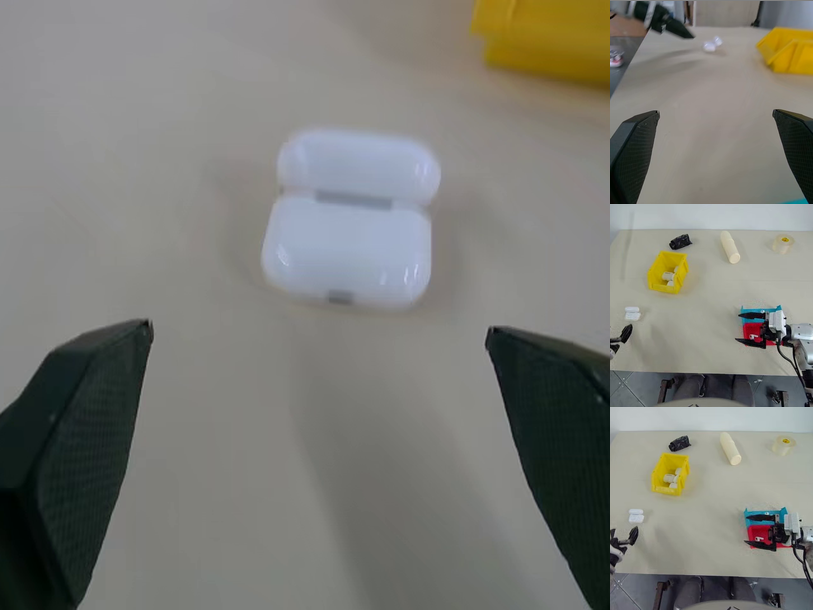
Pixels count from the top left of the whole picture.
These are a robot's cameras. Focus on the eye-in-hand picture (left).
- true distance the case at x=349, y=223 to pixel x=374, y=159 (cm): 2
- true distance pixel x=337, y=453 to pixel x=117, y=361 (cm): 7
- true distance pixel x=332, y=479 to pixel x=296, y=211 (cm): 9
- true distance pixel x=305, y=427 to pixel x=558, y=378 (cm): 7
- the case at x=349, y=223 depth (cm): 17
